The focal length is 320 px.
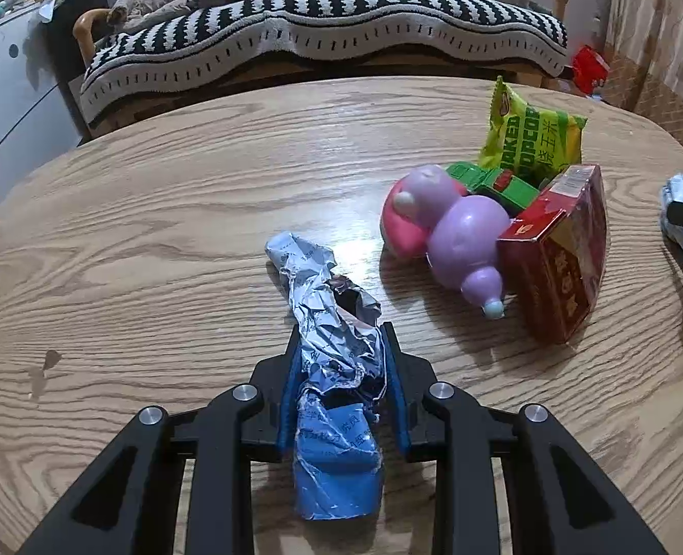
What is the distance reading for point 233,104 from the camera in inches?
10.70

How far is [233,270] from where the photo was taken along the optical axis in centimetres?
16.3

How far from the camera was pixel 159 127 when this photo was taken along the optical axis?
26.2 cm

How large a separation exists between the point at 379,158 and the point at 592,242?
151mm

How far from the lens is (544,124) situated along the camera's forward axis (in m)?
0.15

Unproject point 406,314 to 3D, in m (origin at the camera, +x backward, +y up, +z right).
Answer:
(-0.147, -0.018, 0.031)

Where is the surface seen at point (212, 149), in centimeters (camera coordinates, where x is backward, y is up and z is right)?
(-22.8, 10.4, -10.6)

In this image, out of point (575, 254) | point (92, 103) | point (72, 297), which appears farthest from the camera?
point (92, 103)

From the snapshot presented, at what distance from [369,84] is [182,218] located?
0.765 ft

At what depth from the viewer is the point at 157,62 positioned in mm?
587

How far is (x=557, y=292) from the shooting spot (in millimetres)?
109

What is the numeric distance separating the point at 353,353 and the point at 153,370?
104 millimetres

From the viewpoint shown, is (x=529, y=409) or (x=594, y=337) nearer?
(x=529, y=409)

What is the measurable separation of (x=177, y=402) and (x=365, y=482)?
0.312 ft

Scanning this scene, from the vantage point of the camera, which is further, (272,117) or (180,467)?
(272,117)

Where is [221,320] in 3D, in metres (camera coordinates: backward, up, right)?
(-0.147, -0.022, -0.059)

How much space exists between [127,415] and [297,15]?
2.876ft

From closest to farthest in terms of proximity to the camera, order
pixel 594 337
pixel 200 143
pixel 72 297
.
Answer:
pixel 594 337, pixel 72 297, pixel 200 143

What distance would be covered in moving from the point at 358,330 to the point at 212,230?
0.391ft

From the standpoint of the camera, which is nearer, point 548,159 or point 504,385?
point 504,385

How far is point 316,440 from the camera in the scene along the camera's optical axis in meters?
0.08

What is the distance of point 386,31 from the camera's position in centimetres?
65.1

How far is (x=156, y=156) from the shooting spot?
23.1 cm
